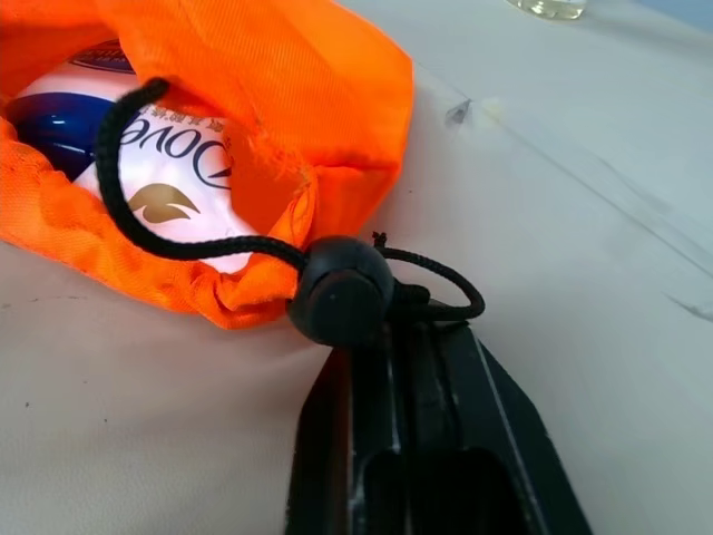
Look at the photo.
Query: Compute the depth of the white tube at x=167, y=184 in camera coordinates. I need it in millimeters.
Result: 108 millimeters
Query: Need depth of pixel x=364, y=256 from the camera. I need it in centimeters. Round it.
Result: 7 centimeters
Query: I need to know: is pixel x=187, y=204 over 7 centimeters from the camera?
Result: Yes
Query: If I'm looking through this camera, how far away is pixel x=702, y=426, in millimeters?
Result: 101 millimeters
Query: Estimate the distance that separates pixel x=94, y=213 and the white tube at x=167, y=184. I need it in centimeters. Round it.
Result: 2 centimeters
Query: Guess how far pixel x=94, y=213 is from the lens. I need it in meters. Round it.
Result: 0.10 meters
